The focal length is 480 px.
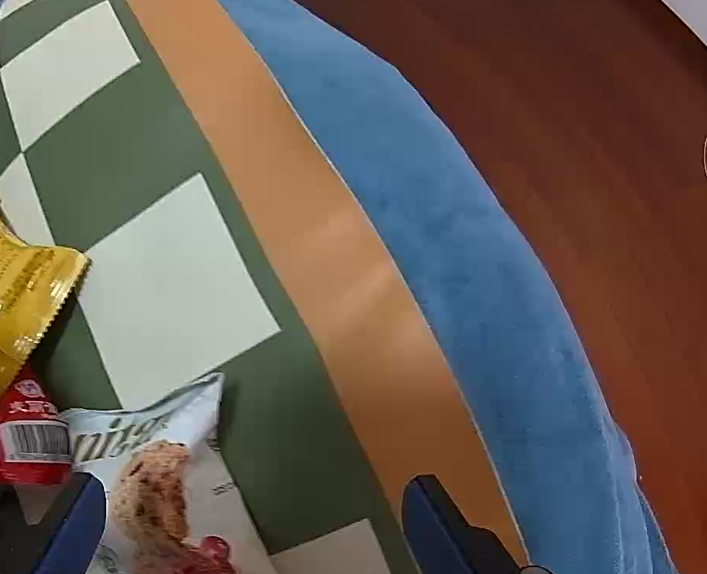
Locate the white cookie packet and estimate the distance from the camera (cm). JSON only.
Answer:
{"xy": [170, 493], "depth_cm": 14.7}

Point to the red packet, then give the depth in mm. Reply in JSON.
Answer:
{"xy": [26, 439], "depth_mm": 156}

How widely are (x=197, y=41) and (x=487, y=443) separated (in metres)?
0.22

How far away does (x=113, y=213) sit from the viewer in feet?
0.62

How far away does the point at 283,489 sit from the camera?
0.521ft

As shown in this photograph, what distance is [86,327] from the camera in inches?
7.05

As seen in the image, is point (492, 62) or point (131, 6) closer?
point (131, 6)

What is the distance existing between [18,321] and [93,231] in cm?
5.3

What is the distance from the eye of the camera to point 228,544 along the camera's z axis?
14.8 centimetres

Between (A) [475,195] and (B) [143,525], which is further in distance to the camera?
(A) [475,195]

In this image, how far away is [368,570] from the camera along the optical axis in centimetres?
15.0

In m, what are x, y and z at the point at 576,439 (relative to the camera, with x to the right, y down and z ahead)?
(0.092, 0.056, 0.170)

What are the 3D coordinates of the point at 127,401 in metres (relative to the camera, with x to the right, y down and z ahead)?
(-0.089, 0.045, 0.172)

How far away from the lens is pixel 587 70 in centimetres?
101.8

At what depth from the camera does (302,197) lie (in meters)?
0.18

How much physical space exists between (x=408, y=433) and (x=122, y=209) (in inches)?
5.84

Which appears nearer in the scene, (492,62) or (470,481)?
(470,481)

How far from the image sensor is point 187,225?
0.18 m
